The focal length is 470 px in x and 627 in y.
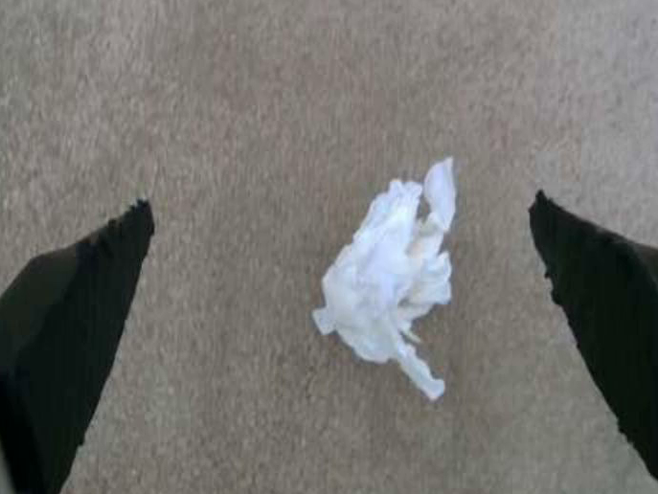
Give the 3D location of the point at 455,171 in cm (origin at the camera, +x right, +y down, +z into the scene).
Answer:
(6.8, -3.1, 25.5)

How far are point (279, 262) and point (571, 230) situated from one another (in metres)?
0.14

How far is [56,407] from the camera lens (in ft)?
0.25

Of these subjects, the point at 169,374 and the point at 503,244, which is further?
the point at 503,244

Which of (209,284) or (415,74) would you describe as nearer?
(209,284)

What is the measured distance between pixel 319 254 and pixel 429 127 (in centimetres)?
8.4

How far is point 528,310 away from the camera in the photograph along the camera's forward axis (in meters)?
0.24

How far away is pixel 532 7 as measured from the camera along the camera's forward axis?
11.41 inches

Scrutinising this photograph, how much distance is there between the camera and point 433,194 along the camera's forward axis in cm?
20.2

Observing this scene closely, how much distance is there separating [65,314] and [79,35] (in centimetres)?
20.5

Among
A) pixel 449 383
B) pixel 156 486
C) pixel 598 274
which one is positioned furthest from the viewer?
pixel 449 383

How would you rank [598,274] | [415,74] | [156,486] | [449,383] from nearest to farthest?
[598,274] → [156,486] → [449,383] → [415,74]

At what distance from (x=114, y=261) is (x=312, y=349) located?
132 mm

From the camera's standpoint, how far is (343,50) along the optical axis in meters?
0.26

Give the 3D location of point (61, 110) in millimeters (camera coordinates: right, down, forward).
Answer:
(-136, -52, 228)

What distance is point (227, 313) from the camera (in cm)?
21.8

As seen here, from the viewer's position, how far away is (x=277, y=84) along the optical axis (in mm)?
250

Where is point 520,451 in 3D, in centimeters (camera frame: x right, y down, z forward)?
(8.9, 7.2, 22.6)

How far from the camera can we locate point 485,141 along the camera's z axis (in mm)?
262

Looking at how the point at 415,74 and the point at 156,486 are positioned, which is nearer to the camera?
the point at 156,486

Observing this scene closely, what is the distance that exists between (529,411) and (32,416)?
218 millimetres

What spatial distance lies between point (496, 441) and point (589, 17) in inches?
8.16

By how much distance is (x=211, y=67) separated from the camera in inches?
9.71
